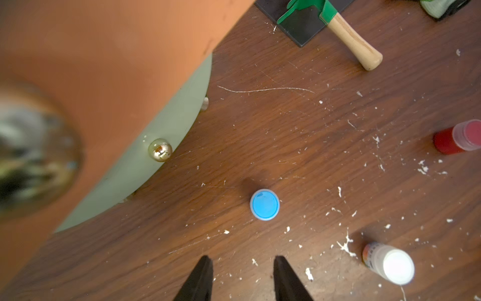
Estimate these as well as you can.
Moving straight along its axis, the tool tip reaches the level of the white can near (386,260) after 0.056m.
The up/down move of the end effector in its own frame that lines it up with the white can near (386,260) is 0.082m down.
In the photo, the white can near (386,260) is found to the right of the gripper.
